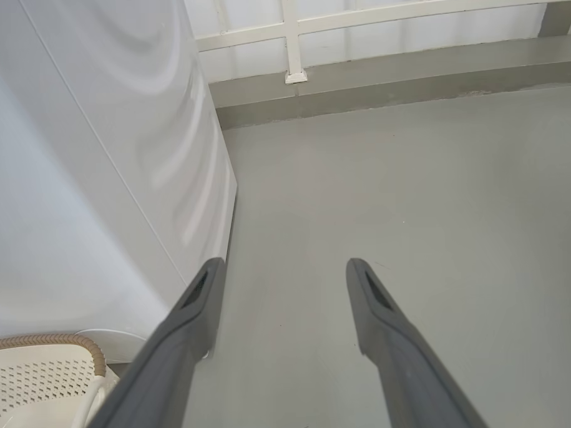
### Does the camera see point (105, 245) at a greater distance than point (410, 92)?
No.

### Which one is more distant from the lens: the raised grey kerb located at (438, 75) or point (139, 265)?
raised grey kerb located at (438, 75)

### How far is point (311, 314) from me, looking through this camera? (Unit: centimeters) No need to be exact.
47

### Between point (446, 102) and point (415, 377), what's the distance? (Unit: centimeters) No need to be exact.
99

